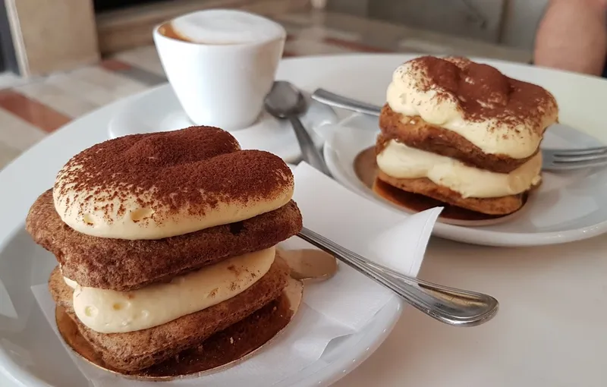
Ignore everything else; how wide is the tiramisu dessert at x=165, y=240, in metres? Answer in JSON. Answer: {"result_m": 0.071}
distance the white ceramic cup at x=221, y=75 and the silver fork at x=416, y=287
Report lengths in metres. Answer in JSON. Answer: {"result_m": 0.188}
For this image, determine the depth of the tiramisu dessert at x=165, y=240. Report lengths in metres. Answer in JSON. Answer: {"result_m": 0.262}
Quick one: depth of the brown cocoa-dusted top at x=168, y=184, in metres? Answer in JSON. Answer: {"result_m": 0.265}
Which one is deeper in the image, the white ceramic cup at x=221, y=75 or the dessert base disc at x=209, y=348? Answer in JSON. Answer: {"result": "white ceramic cup"}
